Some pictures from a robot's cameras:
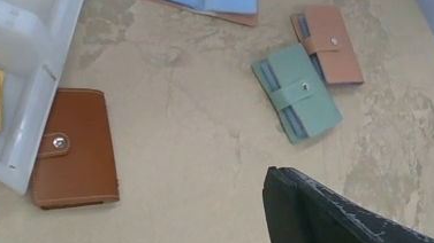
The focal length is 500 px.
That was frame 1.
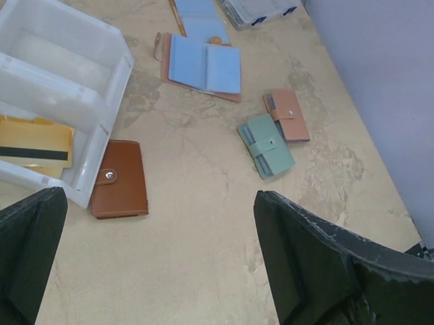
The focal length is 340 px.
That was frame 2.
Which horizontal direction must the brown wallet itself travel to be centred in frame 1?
right
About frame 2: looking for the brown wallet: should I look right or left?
left
